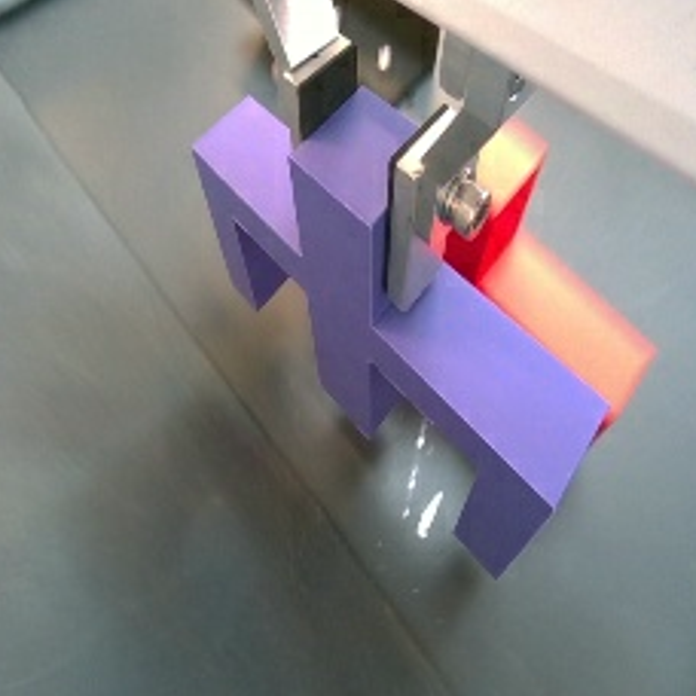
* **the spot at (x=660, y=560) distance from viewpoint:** 0.221m
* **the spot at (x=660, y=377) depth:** 0.256m
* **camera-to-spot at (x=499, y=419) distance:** 0.134m
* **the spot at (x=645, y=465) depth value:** 0.238m
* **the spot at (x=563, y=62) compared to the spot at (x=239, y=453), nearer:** The spot at (x=563, y=62)
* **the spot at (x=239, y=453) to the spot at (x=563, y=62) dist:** 0.177m
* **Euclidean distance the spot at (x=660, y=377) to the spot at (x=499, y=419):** 0.175m
